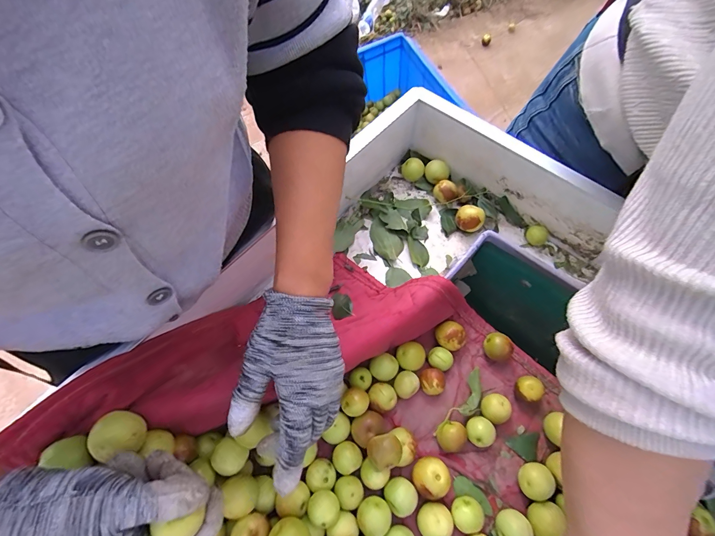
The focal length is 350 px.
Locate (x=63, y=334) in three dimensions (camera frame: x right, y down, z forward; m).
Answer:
(-0.201, 0.045, 0.237)

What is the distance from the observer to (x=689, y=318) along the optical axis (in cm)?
18.0

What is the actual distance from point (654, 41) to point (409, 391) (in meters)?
0.422

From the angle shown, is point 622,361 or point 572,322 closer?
point 622,361

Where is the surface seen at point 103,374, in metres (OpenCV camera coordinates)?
(-0.230, 0.097, 0.315)

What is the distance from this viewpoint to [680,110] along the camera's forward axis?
0.203 metres

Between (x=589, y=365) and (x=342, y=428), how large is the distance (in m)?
0.248

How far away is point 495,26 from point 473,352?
5.968ft

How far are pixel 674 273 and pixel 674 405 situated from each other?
6.9 cm

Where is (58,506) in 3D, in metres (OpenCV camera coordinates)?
(-0.172, 0.137, 0.199)

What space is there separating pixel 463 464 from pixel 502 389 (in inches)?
3.75

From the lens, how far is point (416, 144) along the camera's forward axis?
0.557 m

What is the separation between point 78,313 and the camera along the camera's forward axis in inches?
9.09

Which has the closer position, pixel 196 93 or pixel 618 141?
pixel 196 93

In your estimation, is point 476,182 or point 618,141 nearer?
point 618,141

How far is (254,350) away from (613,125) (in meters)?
0.457

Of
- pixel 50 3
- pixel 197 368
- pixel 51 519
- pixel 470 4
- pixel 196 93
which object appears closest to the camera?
pixel 50 3

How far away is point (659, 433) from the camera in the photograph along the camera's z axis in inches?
7.34

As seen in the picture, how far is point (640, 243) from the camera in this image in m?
0.197

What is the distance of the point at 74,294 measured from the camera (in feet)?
0.605

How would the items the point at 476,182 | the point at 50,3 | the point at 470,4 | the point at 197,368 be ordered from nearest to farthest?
the point at 50,3
the point at 197,368
the point at 476,182
the point at 470,4

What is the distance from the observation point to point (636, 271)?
0.641 feet

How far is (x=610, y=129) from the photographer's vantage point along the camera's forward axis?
1.338 feet
